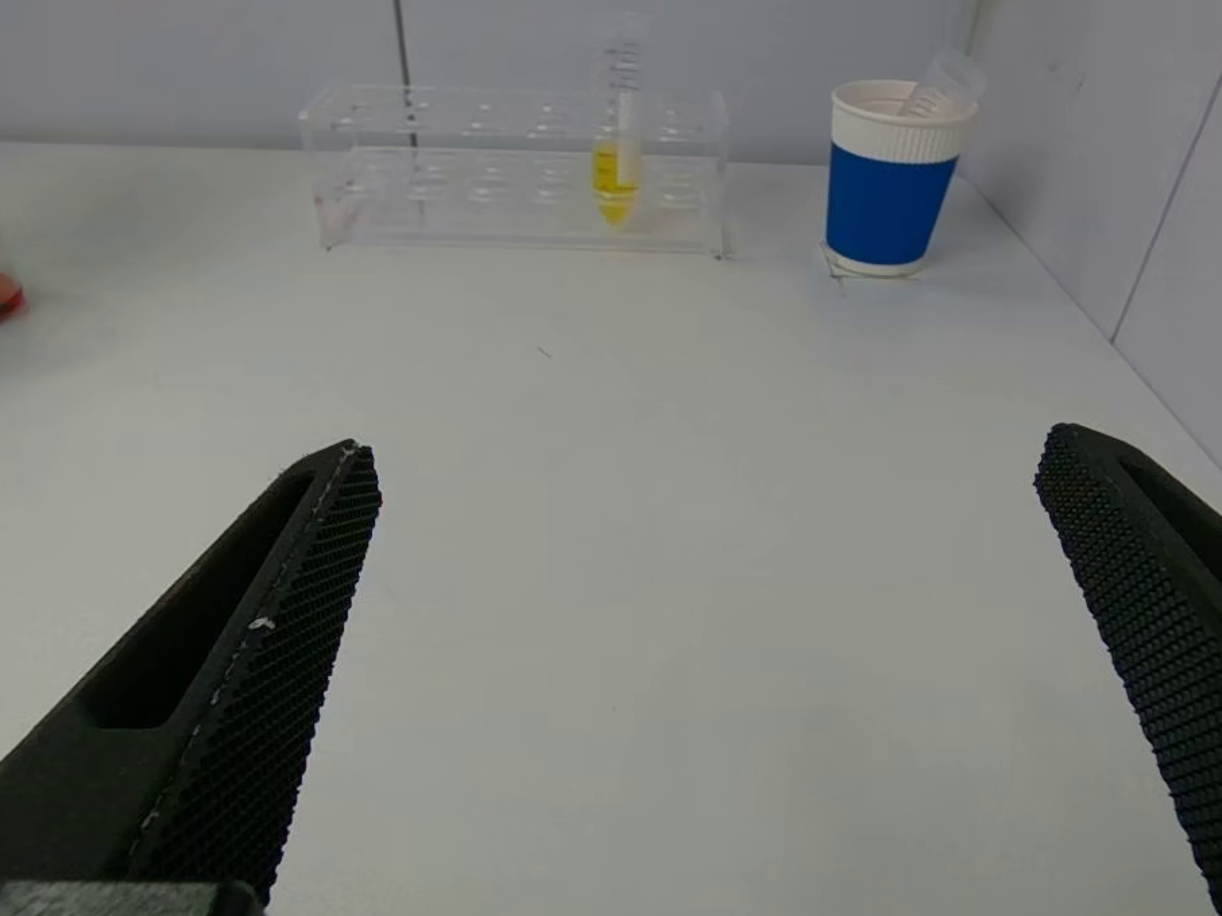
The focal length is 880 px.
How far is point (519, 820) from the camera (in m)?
0.233
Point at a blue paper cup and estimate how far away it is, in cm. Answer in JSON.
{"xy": [894, 150], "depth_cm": 45.3}
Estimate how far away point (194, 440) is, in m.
0.361
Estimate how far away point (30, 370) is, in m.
0.398
